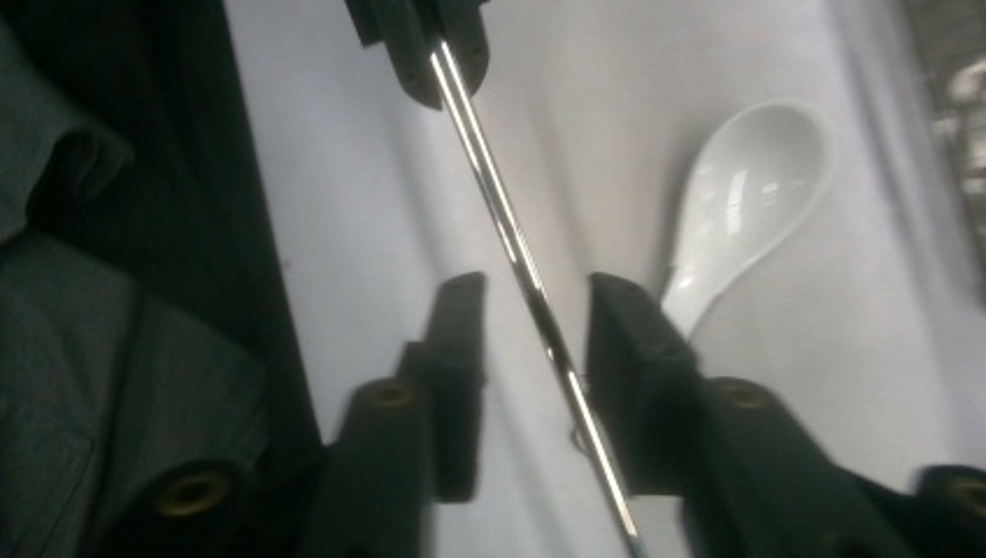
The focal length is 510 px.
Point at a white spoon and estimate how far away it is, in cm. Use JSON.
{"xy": [761, 170], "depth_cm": 17.1}
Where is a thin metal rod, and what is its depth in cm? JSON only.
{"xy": [443, 61], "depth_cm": 12.0}
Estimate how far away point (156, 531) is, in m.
0.05
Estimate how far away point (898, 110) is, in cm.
19.0
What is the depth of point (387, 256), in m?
0.18
